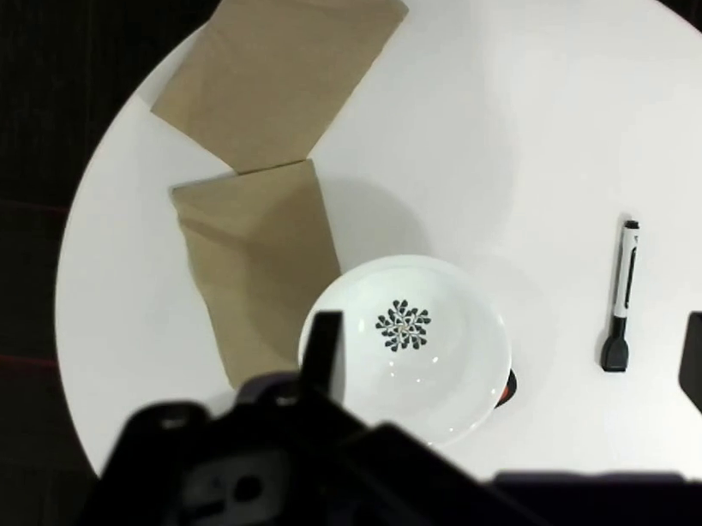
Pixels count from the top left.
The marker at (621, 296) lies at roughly 18.6 in from the camera.
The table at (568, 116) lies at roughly 17.3 in from the camera.
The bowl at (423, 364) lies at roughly 19.2 in from the camera.
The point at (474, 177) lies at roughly 17.9 in from the camera.
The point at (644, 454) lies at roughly 20.2 in from the camera.
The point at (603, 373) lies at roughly 19.4 in from the camera.
